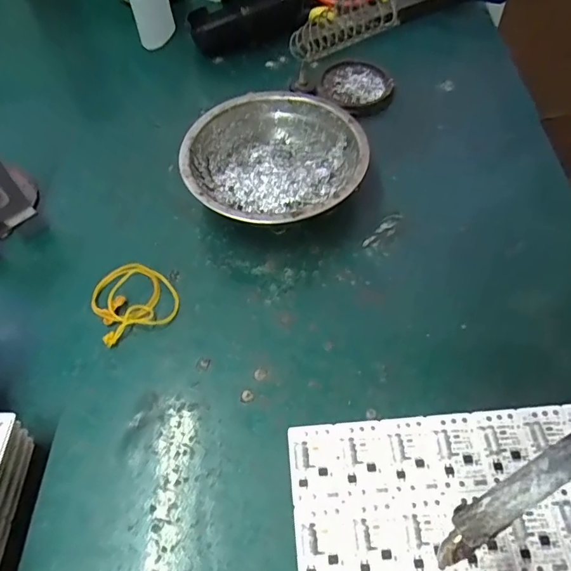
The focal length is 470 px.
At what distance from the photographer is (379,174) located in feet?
1.183

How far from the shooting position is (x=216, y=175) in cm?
35.4

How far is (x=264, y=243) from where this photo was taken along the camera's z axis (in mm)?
334

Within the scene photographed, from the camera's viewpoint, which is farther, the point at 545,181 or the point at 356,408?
the point at 545,181

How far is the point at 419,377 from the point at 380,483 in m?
0.065

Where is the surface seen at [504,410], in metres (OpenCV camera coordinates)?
(0.123, 0.070, 0.265)

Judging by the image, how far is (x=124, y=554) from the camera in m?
0.231

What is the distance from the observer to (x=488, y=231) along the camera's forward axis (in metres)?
0.338

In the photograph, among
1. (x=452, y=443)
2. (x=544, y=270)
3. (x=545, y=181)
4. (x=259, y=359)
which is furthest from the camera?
(x=545, y=181)

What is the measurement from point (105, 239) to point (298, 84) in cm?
19.7

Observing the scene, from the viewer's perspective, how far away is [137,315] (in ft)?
0.980

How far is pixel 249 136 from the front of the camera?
368 millimetres

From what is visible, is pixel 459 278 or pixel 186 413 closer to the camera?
pixel 186 413

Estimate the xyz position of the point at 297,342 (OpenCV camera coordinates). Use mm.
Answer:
(8, 35, 291)

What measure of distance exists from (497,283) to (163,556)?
0.256 m

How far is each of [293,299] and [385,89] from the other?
215 mm

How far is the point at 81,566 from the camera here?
22.9cm

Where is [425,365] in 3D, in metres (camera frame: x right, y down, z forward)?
(0.084, 0.048, 0.282)

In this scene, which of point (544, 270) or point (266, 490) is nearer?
point (266, 490)

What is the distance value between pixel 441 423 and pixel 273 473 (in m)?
0.097

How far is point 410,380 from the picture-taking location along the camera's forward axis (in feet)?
0.909

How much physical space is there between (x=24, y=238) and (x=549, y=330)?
362 millimetres

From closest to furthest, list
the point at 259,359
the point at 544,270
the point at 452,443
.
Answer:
the point at 452,443 → the point at 259,359 → the point at 544,270
